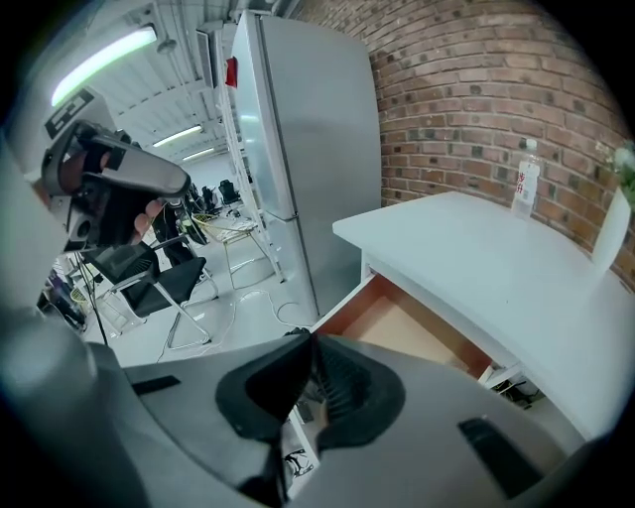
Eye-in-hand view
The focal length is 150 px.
Which of the two, point (421, 332) or point (270, 140), is further from the camera?
A) point (421, 332) B) point (270, 140)
B)
How far from the camera would you say point (439, 291) is?
A) 19.6 cm B) 12.3 cm C) 7.8 cm
B)
What's the depth to point (246, 278)?
A) 142.2 cm B) 96.9 cm
A)
How far is point (394, 187) from where the picture was taken?
A) 69.1 cm B) 30.6 cm C) 46.0 cm D) 20.4 cm
A)
If I drew a straight line from point (347, 162) to point (246, 278), how long would it be?
A) 198.1 cm B) 133.9 cm
B)
Give me the depth of point (359, 177).
A) 61.0 cm B) 151.6 cm C) 96.2 cm D) 38.7 cm
A)
What's the distance to point (347, 162) from the camera position?
A) 112.1 cm B) 26.7 cm C) 54.7 cm D) 229.8 cm
C)
What's the length of the vector from point (270, 140) to point (439, 291)?
A) 28.4 cm B) 54.1 cm
B)
